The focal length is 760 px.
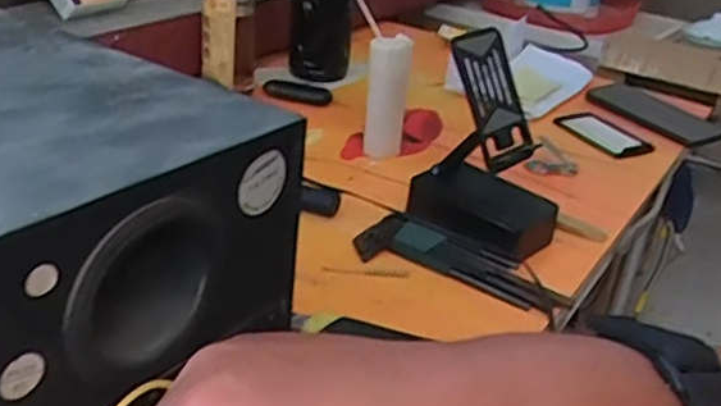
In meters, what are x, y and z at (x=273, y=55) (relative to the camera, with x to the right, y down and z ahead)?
(-0.116, -0.196, 1.015)

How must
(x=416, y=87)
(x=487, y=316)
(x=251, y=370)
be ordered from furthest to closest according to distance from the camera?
(x=416, y=87) > (x=487, y=316) > (x=251, y=370)

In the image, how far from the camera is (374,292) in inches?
23.86

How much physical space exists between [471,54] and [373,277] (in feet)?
0.671

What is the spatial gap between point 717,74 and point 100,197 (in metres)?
1.012

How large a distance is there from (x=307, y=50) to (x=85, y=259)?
2.576ft

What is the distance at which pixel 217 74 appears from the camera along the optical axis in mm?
888

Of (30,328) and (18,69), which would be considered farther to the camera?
(18,69)

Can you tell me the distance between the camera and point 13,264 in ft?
0.712

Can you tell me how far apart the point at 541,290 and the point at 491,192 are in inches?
4.62

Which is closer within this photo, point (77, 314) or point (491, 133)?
point (77, 314)

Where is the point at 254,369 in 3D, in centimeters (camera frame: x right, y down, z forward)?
(-2.8, 4.5, 20.5)

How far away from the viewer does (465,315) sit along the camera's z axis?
0.590 metres

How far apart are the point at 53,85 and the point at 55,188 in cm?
9.7

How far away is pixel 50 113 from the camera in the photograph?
0.946ft

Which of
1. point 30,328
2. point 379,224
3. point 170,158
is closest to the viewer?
point 30,328

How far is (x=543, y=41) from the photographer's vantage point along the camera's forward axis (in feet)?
4.265

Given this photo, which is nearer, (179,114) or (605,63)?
(179,114)

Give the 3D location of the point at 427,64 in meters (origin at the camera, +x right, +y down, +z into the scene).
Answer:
(0.092, -0.192, 1.060)

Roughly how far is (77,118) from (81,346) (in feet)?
0.288

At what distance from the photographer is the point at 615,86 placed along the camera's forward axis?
100.8 cm

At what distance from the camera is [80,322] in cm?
24.6

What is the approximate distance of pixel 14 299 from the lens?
0.222 m
